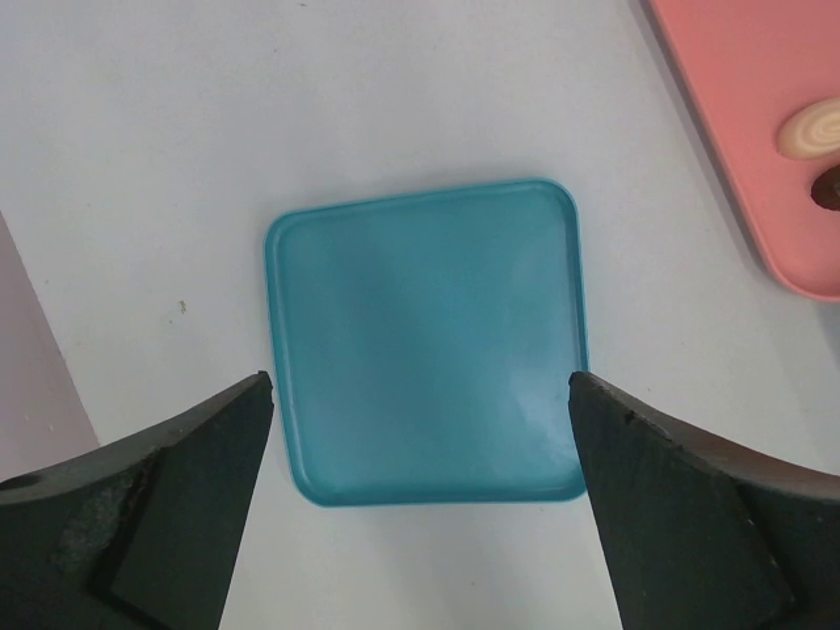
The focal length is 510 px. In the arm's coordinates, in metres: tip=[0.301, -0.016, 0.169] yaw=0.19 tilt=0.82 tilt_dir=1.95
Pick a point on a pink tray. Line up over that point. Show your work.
Pink tray: pixel (756, 59)
Where the gripper would land: (473, 327)
Gap right in the picture ≈ 0.145 m
Gap up in the picture ≈ 0.140 m
Picture right, in the arm's axes = (cos(yaw), sin(yaw)) = (cos(0.19), sin(0.19)) = (0.982, 0.189)
Picture up, in the arm's axes = (-sin(yaw), cos(yaw)) = (-0.189, 0.982)
Move = gap right * picture right + gap up * picture up = 0.145 * (0.982, 0.189) + 0.140 * (-0.189, 0.982) = (0.116, 0.165) m
New position = tip + move = (0.301, -0.016) + (0.116, 0.165) = (0.417, 0.149) m
Length of the move = sqrt(0.116^2 + 0.165^2) = 0.202 m
Lined up before the move (within 0.02 m)? 0.202 >= 0.02, so no
